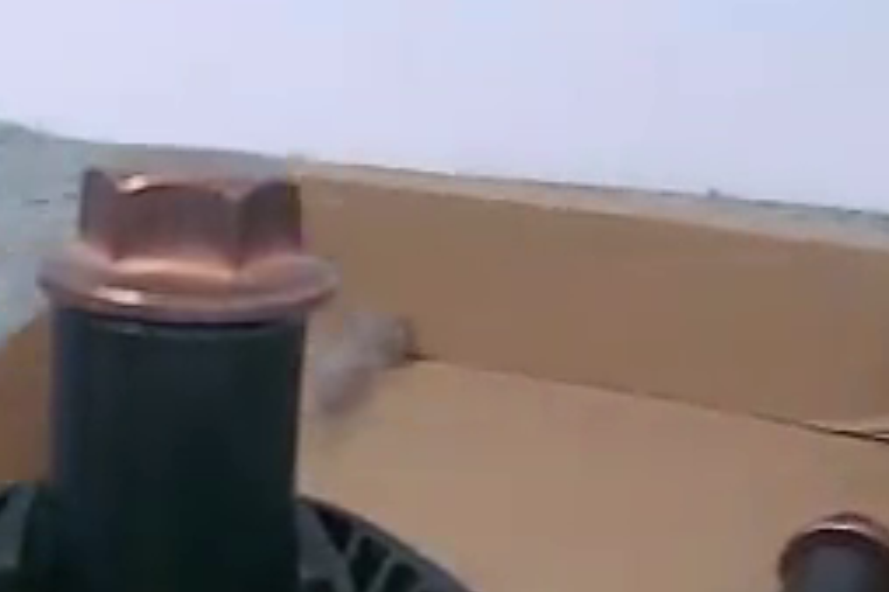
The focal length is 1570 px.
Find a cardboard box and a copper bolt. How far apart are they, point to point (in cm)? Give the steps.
Cardboard box: pixel (656, 383), depth ≈ 32.6 cm
Copper bolt: pixel (173, 250), depth ≈ 10.5 cm
Difference across the image ≈ 9.3 cm
Depth difference = 32.6 - 10.5 = 22.1 cm
Total distance = √(difference across the image² + depth difference²) = √(9.3² + 22.1²) = 24.0 cm
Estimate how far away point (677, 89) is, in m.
0.435
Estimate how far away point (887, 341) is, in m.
0.305
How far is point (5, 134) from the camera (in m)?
0.524
